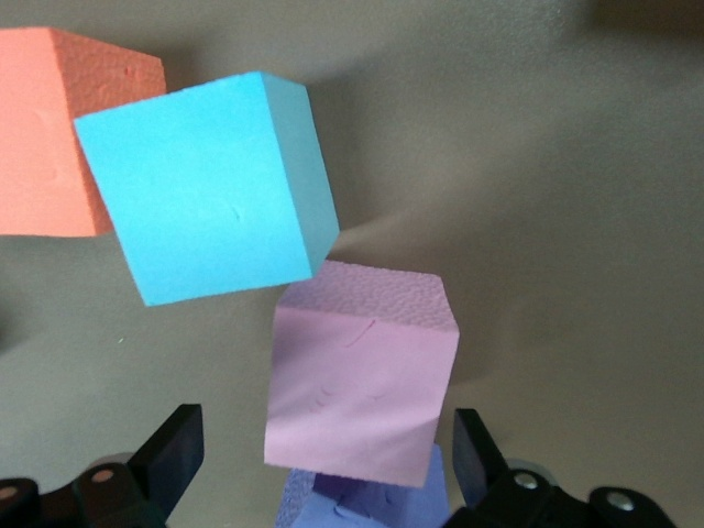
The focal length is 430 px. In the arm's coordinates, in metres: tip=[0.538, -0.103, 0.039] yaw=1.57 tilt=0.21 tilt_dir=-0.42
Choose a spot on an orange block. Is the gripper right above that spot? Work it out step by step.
Orange block: at (59, 76)
Going straight down, the gripper lands at: (328, 429)
Error right in the picture ≈ -0.071 m
Error up in the picture ≈ 0.126 m
Picture right, in the arm's axes = (cos(yaw), sin(yaw)) = (cos(1.57), sin(1.57)) = (0.001, 1.000)
Picture up, in the arm's axes = (-sin(yaw), cos(yaw)) = (-1.000, 0.001)
Move = error right × picture right + error up × picture up = -0.071 × (0.001, 1.000) + 0.126 × (-1.000, 0.001) = (-0.126, -0.071) m
Target = tip + move = (0.538, -0.103) + (-0.126, -0.071) = (0.412, -0.174) m
Distance to move = √((-0.126)² + (-0.071)²) = 0.145 m
Lined up (within 0.02 m)? 0.145 ≥ 0.02, so no
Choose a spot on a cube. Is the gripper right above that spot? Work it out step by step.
Cube: at (211, 176)
Going straight down, the gripper lands at: (328, 429)
Error right in the picture ≈ -0.028 m
Error up in the picture ≈ 0.097 m
Picture right, in the arm's axes = (cos(yaw), sin(yaw)) = (cos(1.57), sin(1.57)) = (0.001, 1.000)
Picture up, in the arm's axes = (-sin(yaw), cos(yaw)) = (-1.000, 0.001)
Move = error right × picture right + error up × picture up = -0.028 × (0.001, 1.000) + 0.097 × (-1.000, 0.001) = (-0.097, -0.028) m
Target = tip + move = (0.538, -0.103) + (-0.097, -0.028) = (0.441, -0.131) m
Distance to move = √((-0.097)² + (-0.028)²) = 0.101 m
Lined up (within 0.02 m)? 0.101 ≥ 0.02, so no
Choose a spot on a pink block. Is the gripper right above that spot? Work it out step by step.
Pink block: at (365, 336)
Going straight down, the gripper lands at: (328, 429)
Error right in the picture ≈ 0.016 m
Error up in the picture ≈ 0.045 m
Picture right, in the arm's axes = (cos(yaw), sin(yaw)) = (cos(1.57), sin(1.57)) = (0.001, 1.000)
Picture up, in the arm's axes = (-sin(yaw), cos(yaw)) = (-1.000, 0.001)
Move = error right × picture right + error up × picture up = 0.016 × (0.001, 1.000) + 0.045 × (-1.000, 0.001) = (-0.045, 0.016) m
Target = tip + move = (0.538, -0.103) + (-0.045, 0.016) = (0.493, -0.087) m
Distance to move = √((-0.045)² + 0.016²) = 0.048 m
Lined up (within 0.02 m)? 0.048 ≥ 0.02, so no
